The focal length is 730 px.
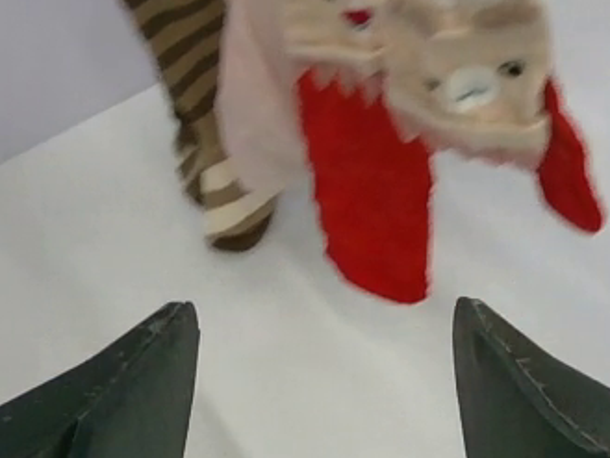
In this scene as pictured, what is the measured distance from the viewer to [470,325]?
129 mm

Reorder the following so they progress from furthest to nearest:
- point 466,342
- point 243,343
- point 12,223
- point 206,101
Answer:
point 12,223 → point 243,343 → point 206,101 → point 466,342

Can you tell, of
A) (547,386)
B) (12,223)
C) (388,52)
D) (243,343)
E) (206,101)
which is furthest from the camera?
(12,223)

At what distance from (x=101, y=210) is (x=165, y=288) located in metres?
0.118

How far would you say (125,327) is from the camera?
2.006 feet

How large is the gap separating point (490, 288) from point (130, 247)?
31.9cm

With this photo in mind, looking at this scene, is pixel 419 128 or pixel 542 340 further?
pixel 542 340

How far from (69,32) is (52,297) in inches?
9.80

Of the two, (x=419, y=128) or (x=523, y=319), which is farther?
(x=523, y=319)

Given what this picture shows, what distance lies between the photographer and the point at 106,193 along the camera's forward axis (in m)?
0.701

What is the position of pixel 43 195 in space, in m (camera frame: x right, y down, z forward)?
(-0.255, -0.033, 0.710)

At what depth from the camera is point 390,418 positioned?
53.8 centimetres

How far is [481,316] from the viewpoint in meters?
0.132

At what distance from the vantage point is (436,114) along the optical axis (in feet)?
0.934

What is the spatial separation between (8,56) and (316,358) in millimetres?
395

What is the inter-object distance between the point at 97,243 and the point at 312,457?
28.4 centimetres

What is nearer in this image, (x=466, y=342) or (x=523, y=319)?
(x=466, y=342)

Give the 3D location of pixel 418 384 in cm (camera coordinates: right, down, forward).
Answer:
(8.6, 11.8, 55.0)

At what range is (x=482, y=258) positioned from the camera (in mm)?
608

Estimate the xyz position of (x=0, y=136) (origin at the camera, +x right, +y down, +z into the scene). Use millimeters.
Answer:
(-299, -91, 715)

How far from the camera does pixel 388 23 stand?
28.0 cm

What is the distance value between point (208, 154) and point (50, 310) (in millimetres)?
215

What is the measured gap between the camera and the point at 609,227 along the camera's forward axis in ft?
2.003
